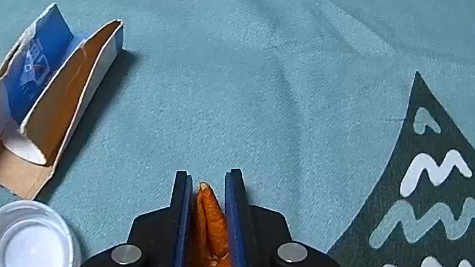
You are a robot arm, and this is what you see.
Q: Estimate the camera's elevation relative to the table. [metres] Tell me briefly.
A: It's 0.131 m up.
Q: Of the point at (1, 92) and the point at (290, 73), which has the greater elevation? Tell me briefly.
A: It's the point at (1, 92).
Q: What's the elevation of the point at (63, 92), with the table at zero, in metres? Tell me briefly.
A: It's 0.018 m up.
